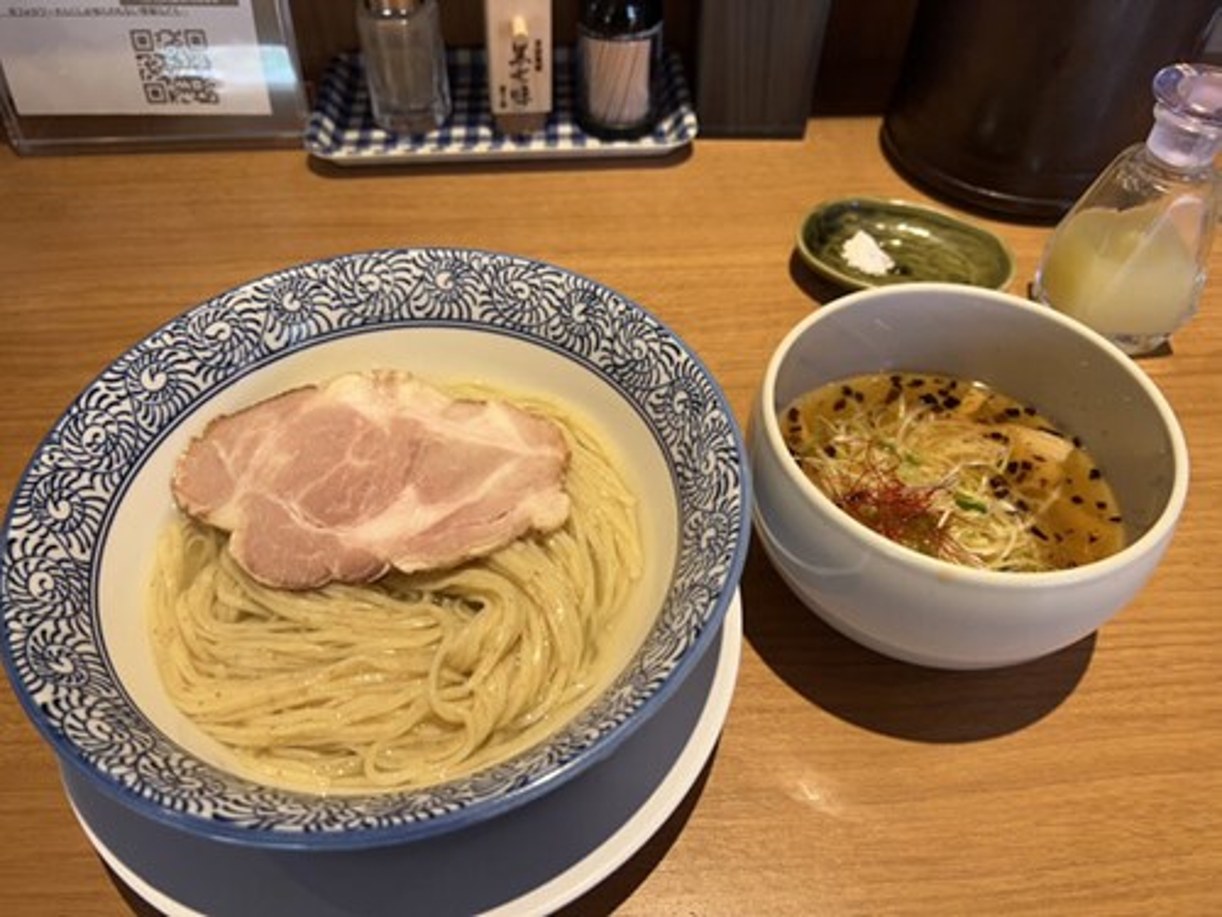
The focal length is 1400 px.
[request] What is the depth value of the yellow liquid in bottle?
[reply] 21.1 inches.
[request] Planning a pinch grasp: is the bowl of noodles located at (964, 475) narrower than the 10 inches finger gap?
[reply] Yep.
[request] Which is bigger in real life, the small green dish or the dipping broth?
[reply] The dipping broth.
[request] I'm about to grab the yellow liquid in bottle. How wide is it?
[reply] 2.3 inches.
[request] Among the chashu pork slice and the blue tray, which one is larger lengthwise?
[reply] The blue tray.
